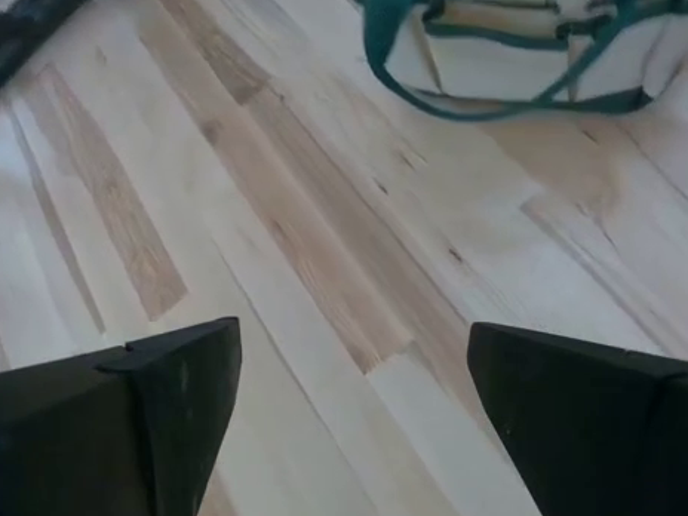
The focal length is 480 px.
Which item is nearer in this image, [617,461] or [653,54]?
[617,461]

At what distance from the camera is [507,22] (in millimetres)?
252

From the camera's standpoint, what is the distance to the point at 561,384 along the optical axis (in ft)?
0.272

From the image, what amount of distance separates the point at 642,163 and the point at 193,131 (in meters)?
0.363

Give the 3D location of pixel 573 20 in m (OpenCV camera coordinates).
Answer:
(0.110, -0.115, 0.239)

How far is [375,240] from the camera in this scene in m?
0.363

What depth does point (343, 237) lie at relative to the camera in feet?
1.220

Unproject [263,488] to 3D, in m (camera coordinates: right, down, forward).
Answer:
(-0.059, 0.167, 0.344)

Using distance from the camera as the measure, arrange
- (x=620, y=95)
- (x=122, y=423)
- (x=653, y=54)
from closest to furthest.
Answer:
(x=122, y=423) → (x=653, y=54) → (x=620, y=95)

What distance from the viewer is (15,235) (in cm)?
50.0

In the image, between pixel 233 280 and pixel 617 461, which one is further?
pixel 233 280

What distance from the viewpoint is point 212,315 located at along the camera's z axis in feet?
1.290

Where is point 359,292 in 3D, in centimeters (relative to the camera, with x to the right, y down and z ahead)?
(1.1, 2.6, 35.7)

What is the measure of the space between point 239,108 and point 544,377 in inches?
16.00

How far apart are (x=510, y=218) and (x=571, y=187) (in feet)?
0.140

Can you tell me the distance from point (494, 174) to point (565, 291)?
0.305ft

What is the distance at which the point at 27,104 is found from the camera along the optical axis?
1.804 ft

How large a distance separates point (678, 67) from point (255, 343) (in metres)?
0.341

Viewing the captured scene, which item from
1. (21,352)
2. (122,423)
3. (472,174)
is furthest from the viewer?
(21,352)

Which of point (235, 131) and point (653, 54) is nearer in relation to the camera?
point (653, 54)

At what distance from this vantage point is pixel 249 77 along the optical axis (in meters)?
0.442

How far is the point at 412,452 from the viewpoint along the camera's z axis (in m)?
0.318

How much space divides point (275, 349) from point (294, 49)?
0.875 feet
